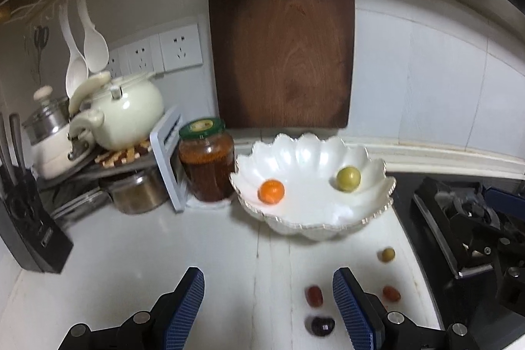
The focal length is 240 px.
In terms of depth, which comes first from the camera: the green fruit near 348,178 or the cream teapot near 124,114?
cream teapot
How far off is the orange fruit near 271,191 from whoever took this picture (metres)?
0.406
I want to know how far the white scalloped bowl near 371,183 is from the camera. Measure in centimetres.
41.9
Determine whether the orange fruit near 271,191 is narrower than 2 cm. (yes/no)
No.
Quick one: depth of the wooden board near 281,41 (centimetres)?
35.1
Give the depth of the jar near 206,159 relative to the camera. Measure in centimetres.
37.7
